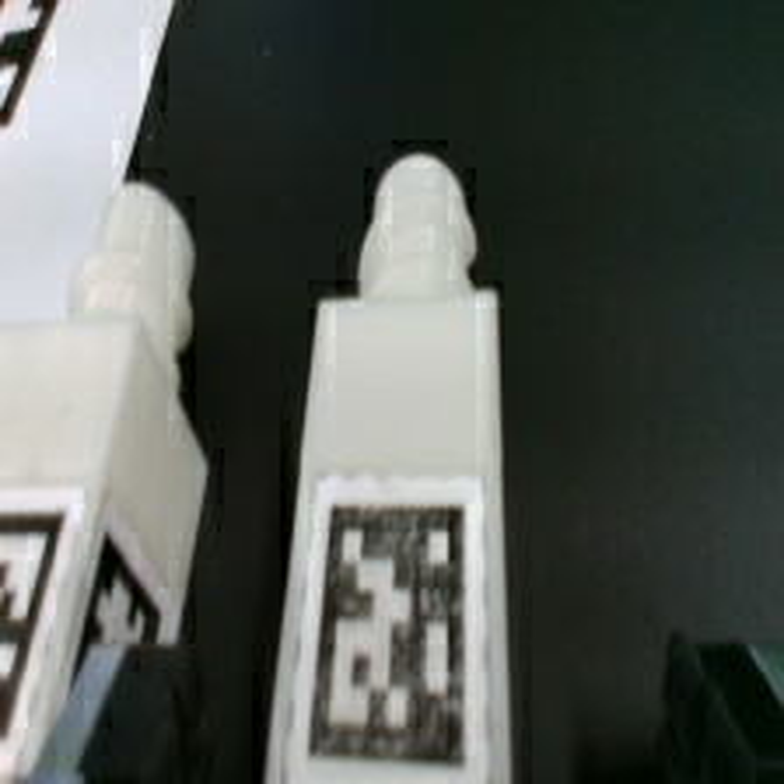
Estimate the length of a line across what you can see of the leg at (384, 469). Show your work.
Physical span: about 2.8 cm
Edge pixels: (302, 469), (498, 469)
Span in pixels = 498 - 302 = 196 px
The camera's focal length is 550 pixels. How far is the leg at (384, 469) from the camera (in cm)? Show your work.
Distance = focal length * physical span / span in pixels = 550 * 2.8 / 196 = 7.9 cm
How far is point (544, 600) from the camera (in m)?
0.102
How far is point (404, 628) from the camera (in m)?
0.071
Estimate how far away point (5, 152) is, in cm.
16.6
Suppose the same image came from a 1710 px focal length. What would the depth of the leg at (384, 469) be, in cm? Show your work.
Distance = focal length * physical span / span in pixels = 1710 * 2.8 / 196 = 24.4 cm
